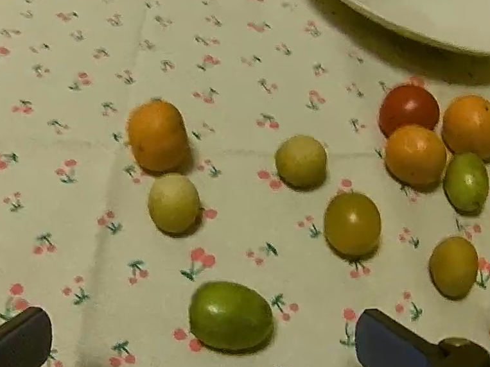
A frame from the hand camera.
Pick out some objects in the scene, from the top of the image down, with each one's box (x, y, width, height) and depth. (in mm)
- red tomato: [378, 84, 62, 53]; 262 mm
- orange fruit: [127, 100, 62, 73]; 233 mm
- orange fruit: [385, 124, 62, 65]; 239 mm
- green fruit: [275, 135, 53, 54]; 240 mm
- green fruit: [444, 152, 45, 62]; 236 mm
- green fruit: [148, 173, 53, 62]; 220 mm
- green fruit: [323, 192, 58, 67]; 215 mm
- green fruit: [429, 236, 49, 63]; 201 mm
- green fruit: [189, 281, 85, 71]; 181 mm

